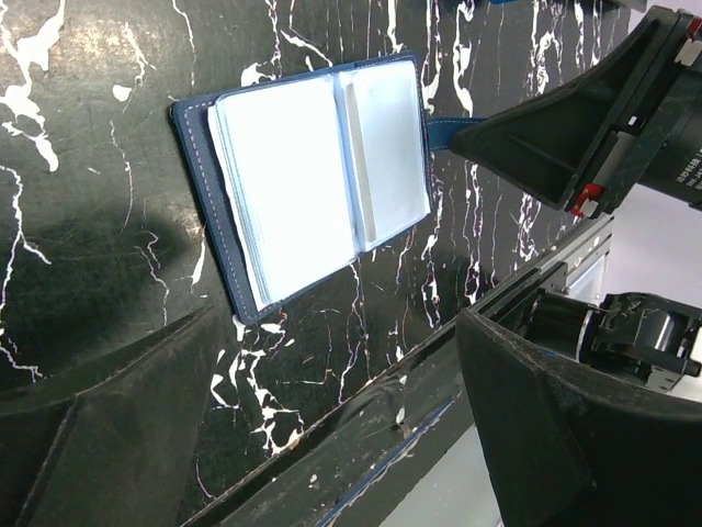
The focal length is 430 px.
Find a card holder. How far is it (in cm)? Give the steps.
Location: (381, 131)
Opposite edges: (306, 73), (361, 252)
Size in the image = sqrt((361 - 306)**2 + (252 - 73)**2) = 187 px
Real size ~ 9.6 cm
Distance = focal length * real size / size in the image = 430 * 9.6 / 187 = 22.1 cm
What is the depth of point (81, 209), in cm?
15.1
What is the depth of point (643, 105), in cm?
20.7
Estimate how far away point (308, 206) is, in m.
0.210
